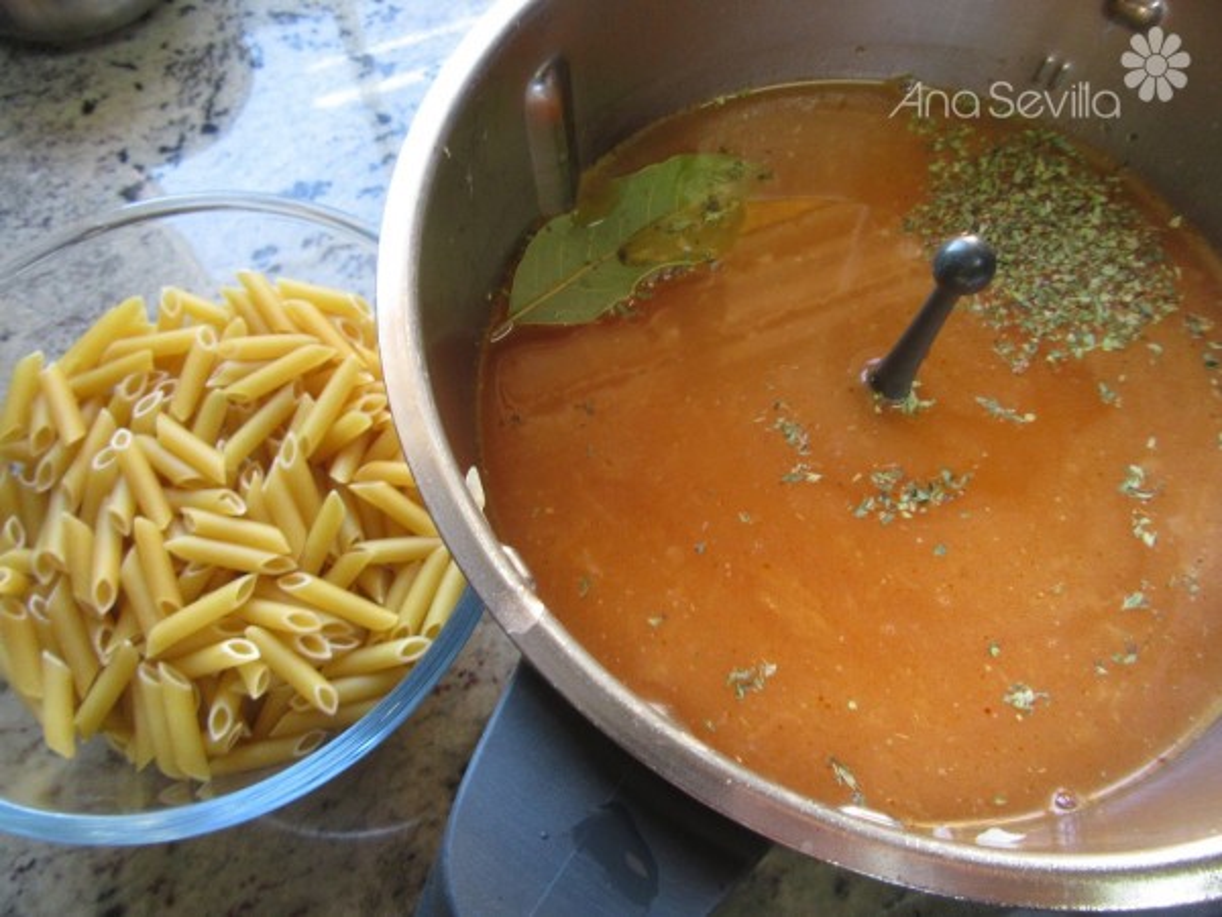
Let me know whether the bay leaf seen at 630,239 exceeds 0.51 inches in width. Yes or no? yes
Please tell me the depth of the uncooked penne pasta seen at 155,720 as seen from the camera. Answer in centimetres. roughly 39.8 centimetres
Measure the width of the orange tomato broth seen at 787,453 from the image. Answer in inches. roughly 8.3 inches
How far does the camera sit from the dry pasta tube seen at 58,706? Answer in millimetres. roughly 400 millimetres
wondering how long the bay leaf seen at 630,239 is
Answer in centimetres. roughly 8.0 centimetres
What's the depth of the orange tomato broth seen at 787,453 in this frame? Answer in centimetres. roughly 40.3 centimetres
